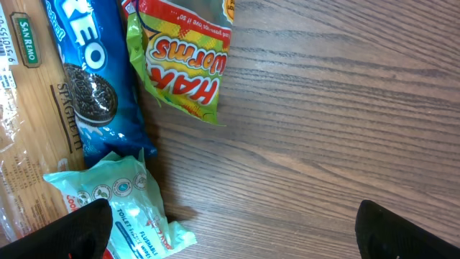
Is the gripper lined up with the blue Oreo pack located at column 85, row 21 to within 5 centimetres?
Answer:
Nope.
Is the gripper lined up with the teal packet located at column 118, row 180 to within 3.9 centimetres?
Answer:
Nope.
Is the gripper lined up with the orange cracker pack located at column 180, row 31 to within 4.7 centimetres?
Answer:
Nope.
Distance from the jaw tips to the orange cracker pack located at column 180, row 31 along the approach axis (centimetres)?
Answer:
7.6 centimetres.
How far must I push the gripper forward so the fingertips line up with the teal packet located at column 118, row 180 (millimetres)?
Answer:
71 millimetres.
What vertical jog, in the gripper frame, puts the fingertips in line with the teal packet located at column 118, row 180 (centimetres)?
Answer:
4.1 centimetres down.
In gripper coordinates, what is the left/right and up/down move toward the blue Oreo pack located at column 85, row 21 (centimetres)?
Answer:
9.6 centimetres left / 6.9 centimetres up.
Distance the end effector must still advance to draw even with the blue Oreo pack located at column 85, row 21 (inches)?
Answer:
3.8 inches.
